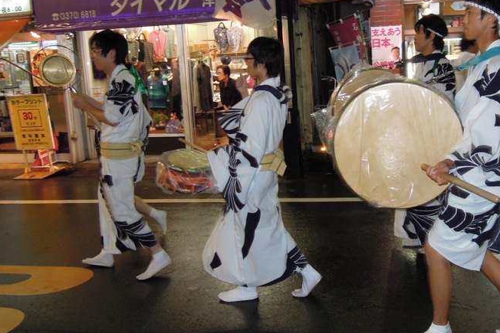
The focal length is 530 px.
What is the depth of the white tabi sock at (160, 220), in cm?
425.0
